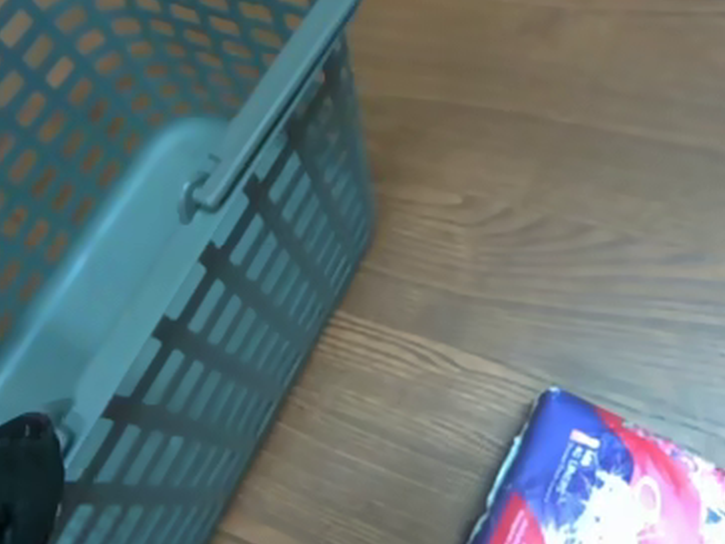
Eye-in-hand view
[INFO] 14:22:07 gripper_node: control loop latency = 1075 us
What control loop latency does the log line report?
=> 1075 us
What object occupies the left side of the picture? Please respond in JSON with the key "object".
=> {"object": "basket"}
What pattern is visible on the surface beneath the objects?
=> Wood grain
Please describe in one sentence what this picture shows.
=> A teal plastic basket with a handle stands on a wooden surface, with a blue, red and pink packet lying to its lower right.
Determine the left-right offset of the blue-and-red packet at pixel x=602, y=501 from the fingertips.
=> 125 mm to the right
